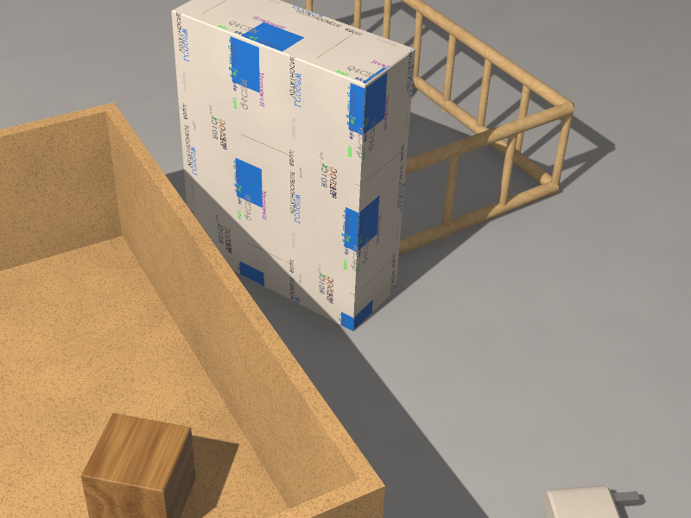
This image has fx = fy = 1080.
the box seen at (295, 148) → the block seen at (139, 470) length (millimetres): 238
farther one between point (180, 154) and the block seen at (139, 470): point (180, 154)
distance from camera to point (318, 433) (millimetres): 574
depth to point (72, 218) (millimetres): 832
